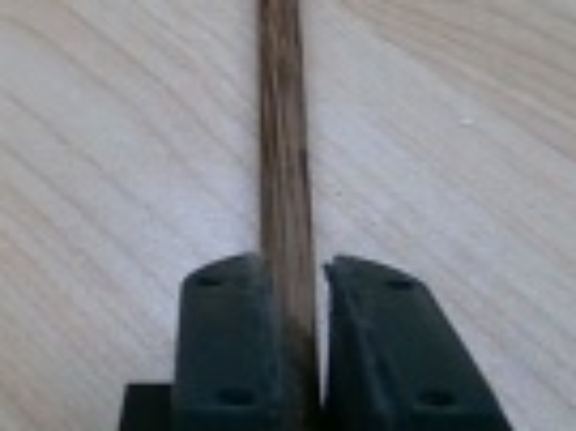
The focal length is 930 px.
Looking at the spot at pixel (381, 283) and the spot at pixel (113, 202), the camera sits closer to the spot at pixel (381, 283).
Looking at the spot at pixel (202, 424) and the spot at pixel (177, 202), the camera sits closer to the spot at pixel (202, 424).
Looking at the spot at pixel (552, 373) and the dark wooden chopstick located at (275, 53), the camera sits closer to the spot at pixel (552, 373).
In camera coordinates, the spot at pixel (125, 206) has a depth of 12.7 cm.
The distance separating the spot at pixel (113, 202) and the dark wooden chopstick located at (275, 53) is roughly 3.7 cm.
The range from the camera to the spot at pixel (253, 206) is 12.8 cm.
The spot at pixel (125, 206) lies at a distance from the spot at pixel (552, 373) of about 6.0 cm.
